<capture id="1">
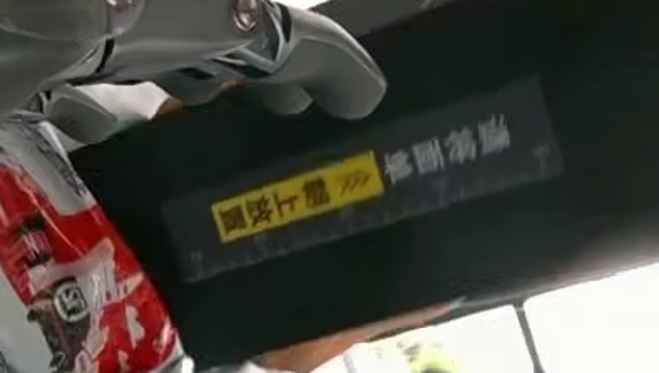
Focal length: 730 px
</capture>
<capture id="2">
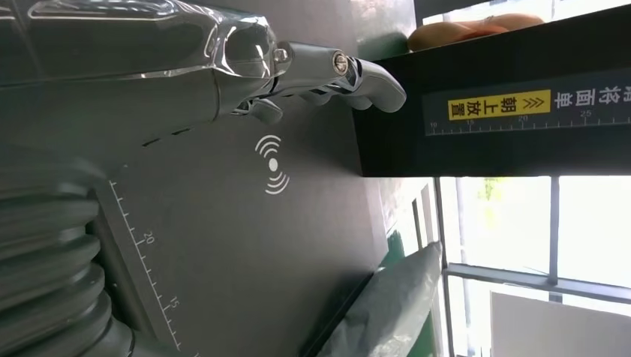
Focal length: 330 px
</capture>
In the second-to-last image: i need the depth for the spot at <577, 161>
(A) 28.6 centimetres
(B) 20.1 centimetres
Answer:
A
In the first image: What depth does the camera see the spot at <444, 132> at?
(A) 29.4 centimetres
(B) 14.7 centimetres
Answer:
A
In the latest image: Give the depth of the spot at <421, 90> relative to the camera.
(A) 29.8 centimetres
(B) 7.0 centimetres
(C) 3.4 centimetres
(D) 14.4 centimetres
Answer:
A
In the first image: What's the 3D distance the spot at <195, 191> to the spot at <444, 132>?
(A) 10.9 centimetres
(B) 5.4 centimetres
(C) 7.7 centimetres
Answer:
A
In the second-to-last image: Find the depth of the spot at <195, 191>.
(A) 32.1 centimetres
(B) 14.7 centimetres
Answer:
A
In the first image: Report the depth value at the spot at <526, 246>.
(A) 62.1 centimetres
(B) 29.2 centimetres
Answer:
B
